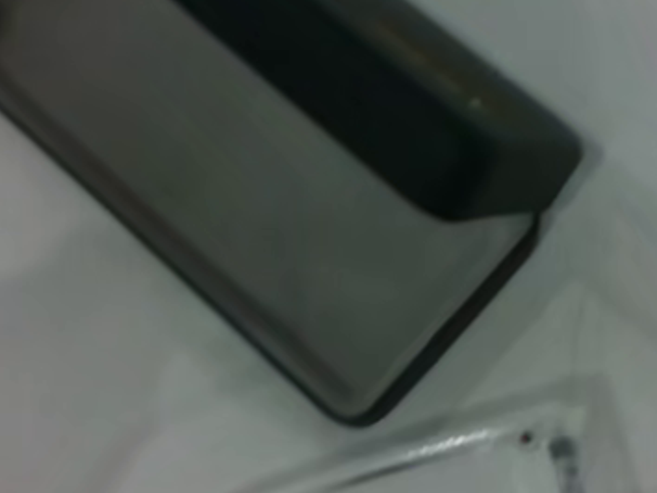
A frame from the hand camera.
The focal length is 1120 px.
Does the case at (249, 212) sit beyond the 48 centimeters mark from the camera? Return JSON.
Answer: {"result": false}
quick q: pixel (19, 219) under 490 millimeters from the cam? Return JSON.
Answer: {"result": true}
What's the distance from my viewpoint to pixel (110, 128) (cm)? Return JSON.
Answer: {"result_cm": 29.0}
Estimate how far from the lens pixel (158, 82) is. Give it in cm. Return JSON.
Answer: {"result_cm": 29.1}
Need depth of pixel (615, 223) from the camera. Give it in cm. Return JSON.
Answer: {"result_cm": 25.8}
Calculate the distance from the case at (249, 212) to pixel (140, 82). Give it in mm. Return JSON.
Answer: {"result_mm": 47}
